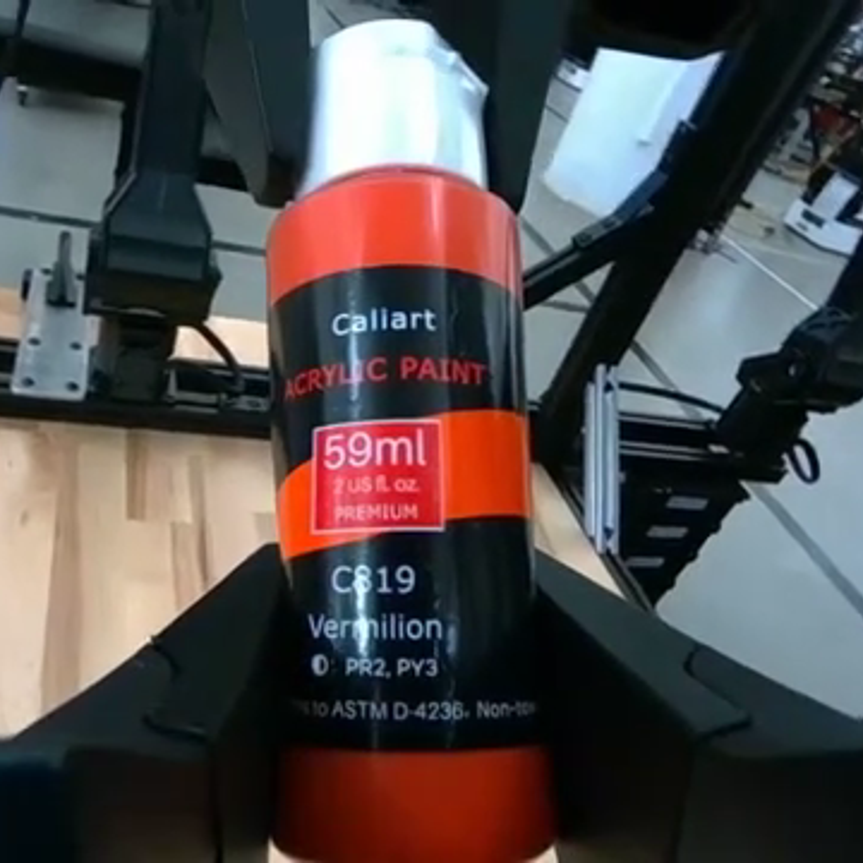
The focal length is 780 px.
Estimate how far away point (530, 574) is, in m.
0.090
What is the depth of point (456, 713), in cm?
7.7
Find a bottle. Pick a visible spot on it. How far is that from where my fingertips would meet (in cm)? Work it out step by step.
Where the fingertips would meet: pixel (402, 574), depth ≈ 11.0 cm
Bottle: pixel (411, 756), depth ≈ 7.6 cm
Ahead = object depth - fingertip depth = 7.6 - 11.0 = -3.4 cm
Right of the fingertips ≈ -0.2 cm
Down from the fingertips ≈ 1.2 cm
Total distance = √(ahead² + right² + down²) = √((-3.4)² + (-0.2)² + 1.2²) = 3.6 cm
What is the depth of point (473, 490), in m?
0.083
